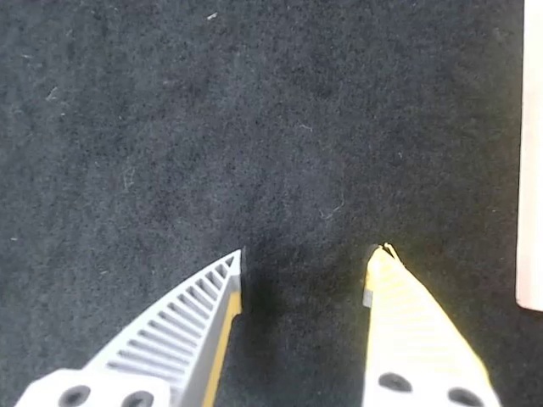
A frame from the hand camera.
### Between the point at (140,113) and the point at (194,340), what's closest to the camera?
the point at (194,340)

### From the viewpoint of this shot, is the point at (46,67) under 20 centimetres away?
yes

### How much distance separates the camera from the point at (509,318)? Round it. Don't use digits.
thirteen centimetres

### What's the length of the vector from the point at (140,113) to the point at (323,131)? Round it. Don't use digits.
six centimetres

### The point at (323,131) is how far from the camera? Round it. Don't use digits.
thirteen centimetres

